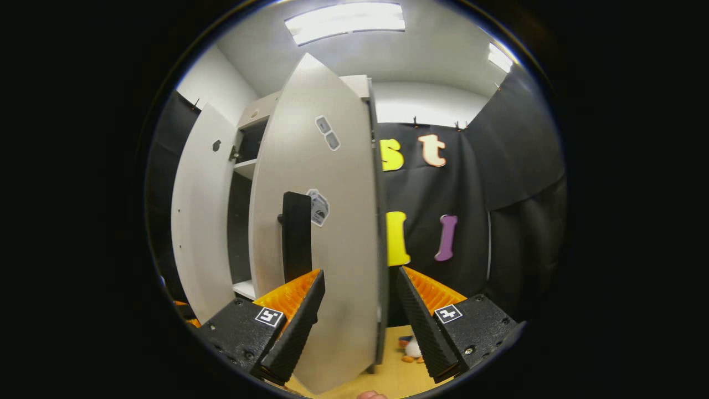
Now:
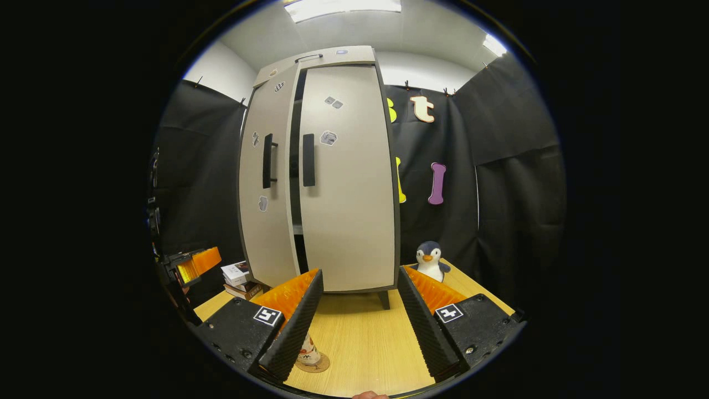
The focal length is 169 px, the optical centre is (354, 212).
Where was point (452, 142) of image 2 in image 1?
[464, 187]
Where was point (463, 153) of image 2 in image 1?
[476, 199]
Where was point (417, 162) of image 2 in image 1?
[425, 215]
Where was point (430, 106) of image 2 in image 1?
[440, 146]
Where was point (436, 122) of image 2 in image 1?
[447, 165]
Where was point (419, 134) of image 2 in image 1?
[428, 182]
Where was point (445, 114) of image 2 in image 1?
[457, 155]
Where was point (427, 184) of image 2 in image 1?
[435, 240]
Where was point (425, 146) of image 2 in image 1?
[434, 196]
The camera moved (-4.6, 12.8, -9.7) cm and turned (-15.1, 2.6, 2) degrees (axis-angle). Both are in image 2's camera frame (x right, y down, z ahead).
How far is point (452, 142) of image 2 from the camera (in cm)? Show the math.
In image 1: (464, 187)
Lens distortion: too large to triangulate
Estimated depth: about 87.5 cm
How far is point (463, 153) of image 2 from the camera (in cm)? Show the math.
In image 1: (476, 199)
Lens distortion: too large to triangulate
Estimated depth: about 86.3 cm
